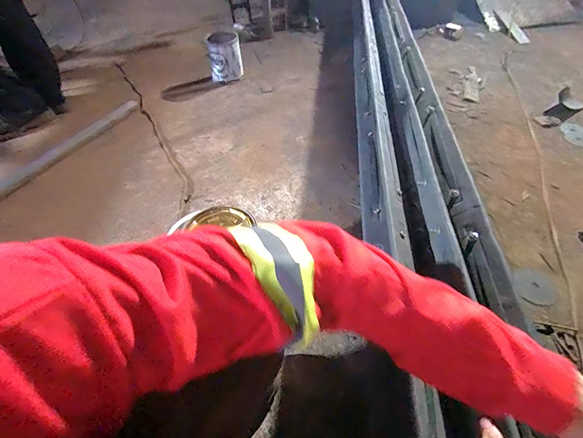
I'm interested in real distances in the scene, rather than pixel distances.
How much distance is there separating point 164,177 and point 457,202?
0.932 metres

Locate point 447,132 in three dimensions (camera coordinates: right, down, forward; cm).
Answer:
(35.6, -19.8, 68.0)

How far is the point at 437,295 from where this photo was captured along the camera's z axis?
0.245 meters

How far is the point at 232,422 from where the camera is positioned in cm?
57.3

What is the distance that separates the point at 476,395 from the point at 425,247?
12.09 inches

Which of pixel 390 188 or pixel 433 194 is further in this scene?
pixel 390 188

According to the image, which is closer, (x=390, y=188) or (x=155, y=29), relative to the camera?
(x=390, y=188)

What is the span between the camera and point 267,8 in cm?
185.5

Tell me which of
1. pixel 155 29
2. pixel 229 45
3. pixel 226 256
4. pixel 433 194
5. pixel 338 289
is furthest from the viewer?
pixel 155 29

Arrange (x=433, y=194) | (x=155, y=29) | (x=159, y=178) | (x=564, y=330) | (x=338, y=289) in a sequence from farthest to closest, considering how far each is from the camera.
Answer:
(x=155, y=29), (x=159, y=178), (x=564, y=330), (x=433, y=194), (x=338, y=289)

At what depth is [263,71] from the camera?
160.6 centimetres

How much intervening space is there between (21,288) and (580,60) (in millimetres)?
2230

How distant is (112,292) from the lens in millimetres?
144

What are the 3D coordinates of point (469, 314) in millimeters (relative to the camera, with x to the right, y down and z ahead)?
(142, 76, 238)

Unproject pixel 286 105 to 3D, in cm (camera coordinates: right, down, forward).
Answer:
(-2.6, -52.8, 139.0)

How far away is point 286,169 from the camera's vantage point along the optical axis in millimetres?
1058

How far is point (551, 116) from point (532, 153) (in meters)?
0.279

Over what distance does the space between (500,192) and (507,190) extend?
0.030m

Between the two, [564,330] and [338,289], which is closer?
[338,289]

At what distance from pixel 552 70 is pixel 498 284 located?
162.8cm

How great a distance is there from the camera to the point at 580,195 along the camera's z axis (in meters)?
0.939

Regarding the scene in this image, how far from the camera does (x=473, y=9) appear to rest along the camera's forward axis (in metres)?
1.822

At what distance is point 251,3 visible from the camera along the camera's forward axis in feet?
6.150
